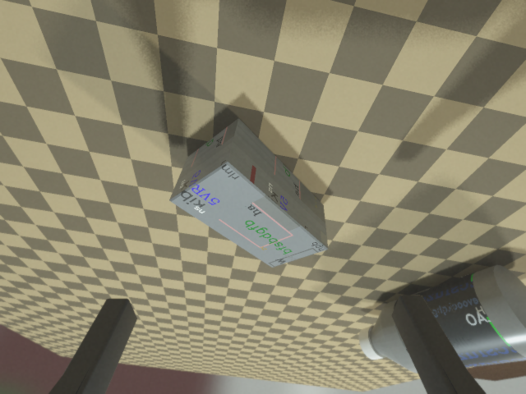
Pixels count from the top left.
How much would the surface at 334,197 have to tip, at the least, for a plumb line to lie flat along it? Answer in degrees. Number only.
90

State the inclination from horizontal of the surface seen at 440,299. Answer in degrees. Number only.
71

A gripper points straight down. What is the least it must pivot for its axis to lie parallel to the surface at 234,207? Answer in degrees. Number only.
90

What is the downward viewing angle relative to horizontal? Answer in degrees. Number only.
42

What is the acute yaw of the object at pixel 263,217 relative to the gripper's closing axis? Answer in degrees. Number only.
50

